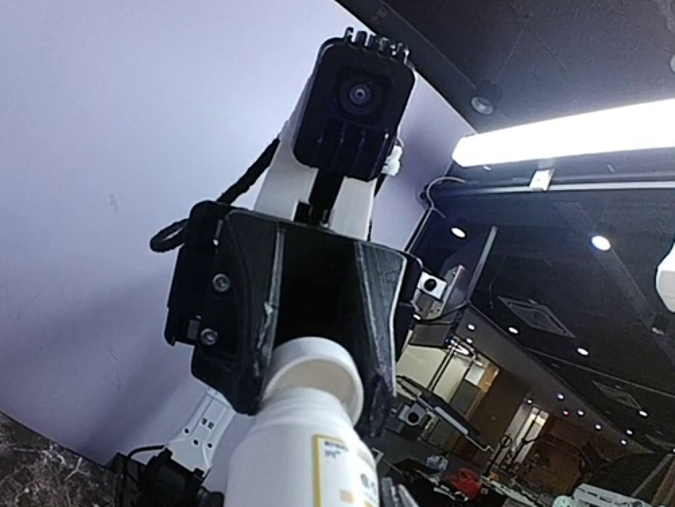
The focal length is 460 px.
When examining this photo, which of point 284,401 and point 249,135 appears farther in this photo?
point 249,135

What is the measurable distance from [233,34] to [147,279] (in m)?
0.45

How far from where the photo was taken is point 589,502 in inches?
28.29

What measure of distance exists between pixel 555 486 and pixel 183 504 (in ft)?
18.24

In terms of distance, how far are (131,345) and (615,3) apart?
2.87 m

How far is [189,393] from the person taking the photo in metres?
0.76

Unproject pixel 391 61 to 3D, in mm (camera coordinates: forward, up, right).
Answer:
(152, 67, 20)

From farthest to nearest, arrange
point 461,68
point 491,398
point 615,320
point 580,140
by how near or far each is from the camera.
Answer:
point 491,398 > point 615,320 > point 461,68 > point 580,140

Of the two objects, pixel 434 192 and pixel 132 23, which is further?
pixel 434 192

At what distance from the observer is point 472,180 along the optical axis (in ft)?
2.60

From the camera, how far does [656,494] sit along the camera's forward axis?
71.01 inches

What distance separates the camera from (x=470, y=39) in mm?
2730

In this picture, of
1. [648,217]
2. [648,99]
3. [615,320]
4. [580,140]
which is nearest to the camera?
[648,99]

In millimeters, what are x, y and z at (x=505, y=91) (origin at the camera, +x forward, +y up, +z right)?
(2835, 1078, 1138)

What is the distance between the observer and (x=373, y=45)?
153 mm

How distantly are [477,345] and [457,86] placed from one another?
12.352ft

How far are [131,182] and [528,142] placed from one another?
623 mm

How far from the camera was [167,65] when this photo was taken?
0.70m

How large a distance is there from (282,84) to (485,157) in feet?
1.22

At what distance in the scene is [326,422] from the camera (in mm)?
92

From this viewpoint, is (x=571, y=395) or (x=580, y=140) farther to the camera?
(x=571, y=395)

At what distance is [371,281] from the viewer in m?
0.16

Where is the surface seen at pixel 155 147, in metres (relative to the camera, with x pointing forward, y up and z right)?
(0.707, 0.176, -0.297)
